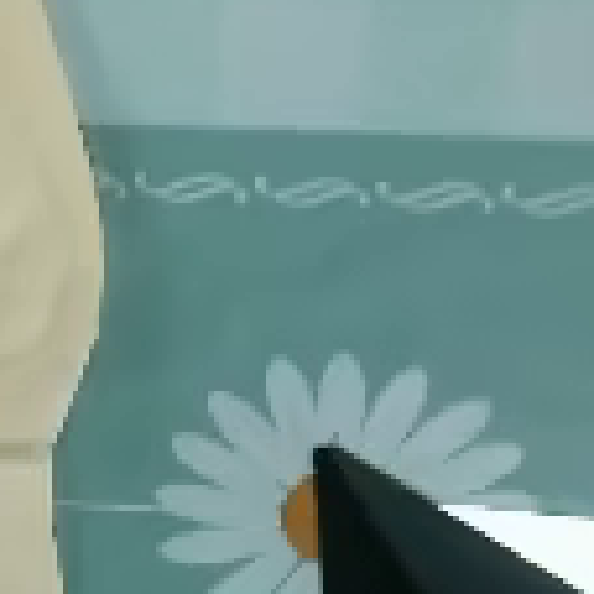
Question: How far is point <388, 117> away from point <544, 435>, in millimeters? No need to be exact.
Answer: Roughly 116 mm

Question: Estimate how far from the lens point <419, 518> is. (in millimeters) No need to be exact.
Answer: Roughly 168 mm

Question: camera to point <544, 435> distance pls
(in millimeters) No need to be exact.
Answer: Roughly 393 mm

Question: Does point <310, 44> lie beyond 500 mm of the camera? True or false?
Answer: False

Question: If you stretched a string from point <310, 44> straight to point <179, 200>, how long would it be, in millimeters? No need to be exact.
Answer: Roughly 60 mm

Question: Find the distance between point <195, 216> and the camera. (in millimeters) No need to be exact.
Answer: Roughly 361 mm

